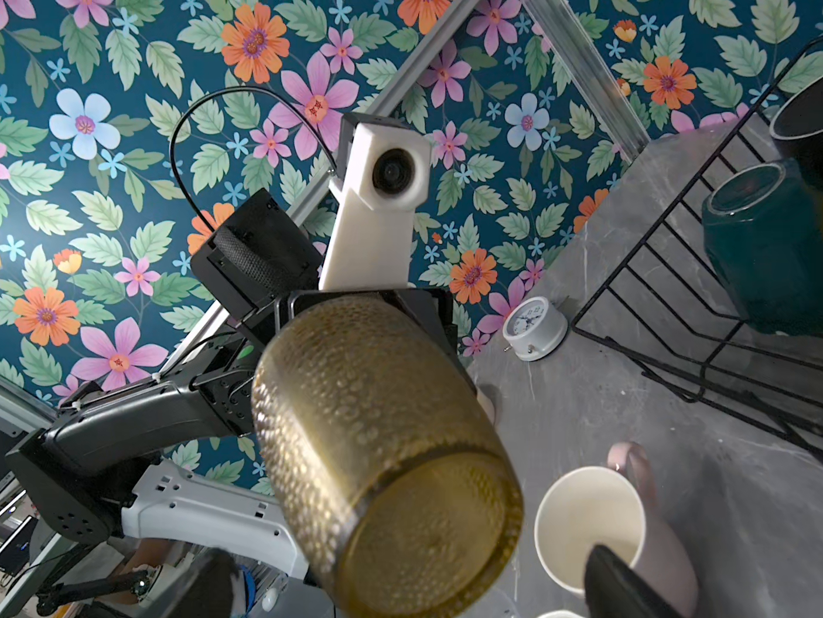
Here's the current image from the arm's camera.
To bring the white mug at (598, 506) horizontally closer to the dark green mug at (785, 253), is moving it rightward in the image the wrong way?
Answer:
no
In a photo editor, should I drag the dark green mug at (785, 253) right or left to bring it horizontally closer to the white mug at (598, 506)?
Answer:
left
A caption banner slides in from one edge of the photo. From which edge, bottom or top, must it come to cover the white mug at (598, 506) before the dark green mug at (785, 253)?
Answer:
bottom
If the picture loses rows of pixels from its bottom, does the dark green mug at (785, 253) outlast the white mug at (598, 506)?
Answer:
yes
